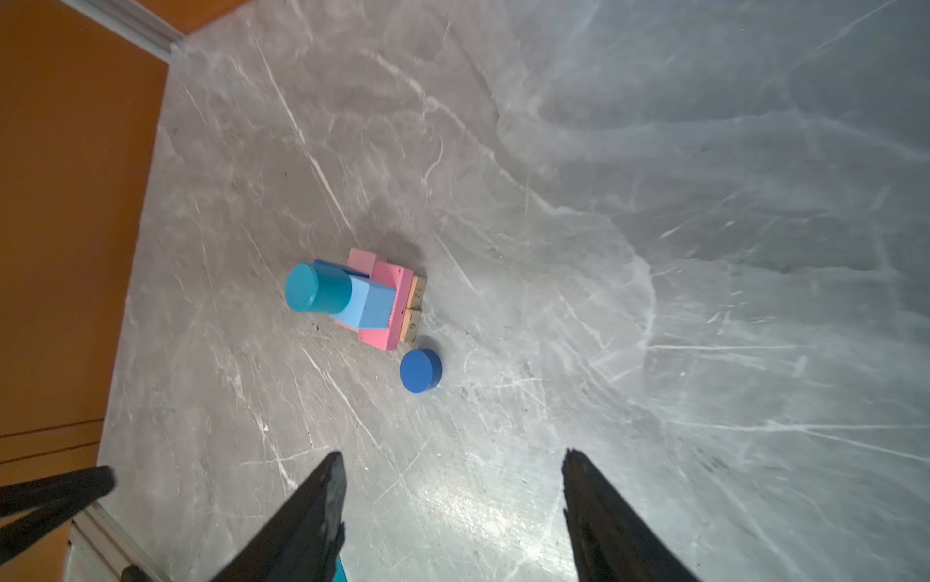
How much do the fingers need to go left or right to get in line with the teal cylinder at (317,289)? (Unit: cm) left: 8.1 centimetres
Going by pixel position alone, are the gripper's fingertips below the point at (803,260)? yes
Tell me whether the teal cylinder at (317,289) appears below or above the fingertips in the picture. above
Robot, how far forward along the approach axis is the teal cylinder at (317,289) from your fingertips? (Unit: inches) 4.5 inches
